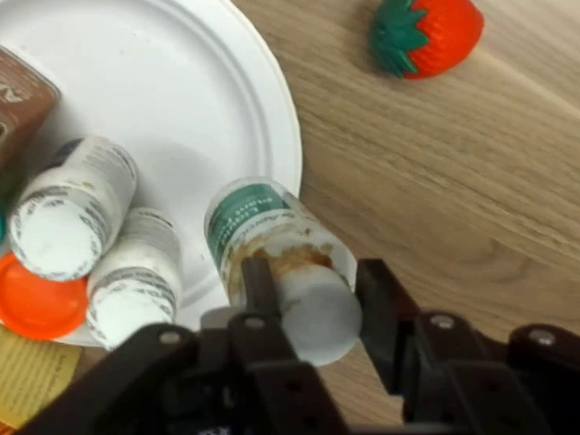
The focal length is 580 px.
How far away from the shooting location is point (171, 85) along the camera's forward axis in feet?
0.966

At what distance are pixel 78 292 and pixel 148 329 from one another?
0.589ft

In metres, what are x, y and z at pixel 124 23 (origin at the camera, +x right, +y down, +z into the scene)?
(-0.082, -0.096, 0.279)

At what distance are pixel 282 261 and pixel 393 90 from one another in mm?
168

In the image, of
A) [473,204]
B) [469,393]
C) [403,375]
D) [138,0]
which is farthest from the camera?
[473,204]

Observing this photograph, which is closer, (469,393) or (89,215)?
(469,393)

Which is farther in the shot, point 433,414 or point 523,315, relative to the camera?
point 523,315

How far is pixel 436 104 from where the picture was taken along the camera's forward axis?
31.4cm

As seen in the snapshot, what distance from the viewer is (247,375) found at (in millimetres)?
102

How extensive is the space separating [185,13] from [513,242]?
222mm

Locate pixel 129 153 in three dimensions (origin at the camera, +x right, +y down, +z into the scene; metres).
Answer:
(-0.087, -0.035, 0.307)

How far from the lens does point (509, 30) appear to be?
0.994 ft

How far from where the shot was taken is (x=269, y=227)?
18.4 cm

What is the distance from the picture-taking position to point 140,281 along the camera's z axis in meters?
0.247

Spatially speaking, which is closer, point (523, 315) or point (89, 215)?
point (89, 215)

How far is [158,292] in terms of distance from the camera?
0.818ft

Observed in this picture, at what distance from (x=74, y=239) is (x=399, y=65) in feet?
0.535

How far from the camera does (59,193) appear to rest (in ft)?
0.759

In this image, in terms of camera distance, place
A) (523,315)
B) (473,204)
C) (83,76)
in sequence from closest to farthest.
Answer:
(83,76)
(473,204)
(523,315)

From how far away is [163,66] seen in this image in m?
0.290

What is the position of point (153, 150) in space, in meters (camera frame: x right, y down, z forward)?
(-0.074, -0.036, 0.308)

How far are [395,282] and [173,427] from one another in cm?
6.9

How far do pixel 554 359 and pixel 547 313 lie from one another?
0.274 metres
